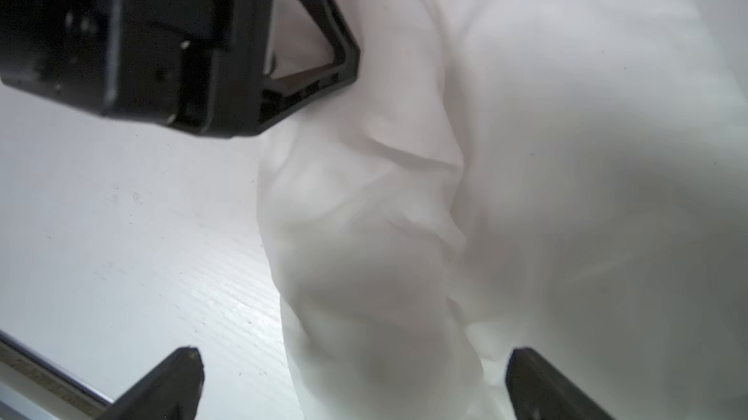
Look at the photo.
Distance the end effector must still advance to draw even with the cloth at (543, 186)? 11.0 cm.
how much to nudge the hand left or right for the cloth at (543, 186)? Right: 11.5 cm.
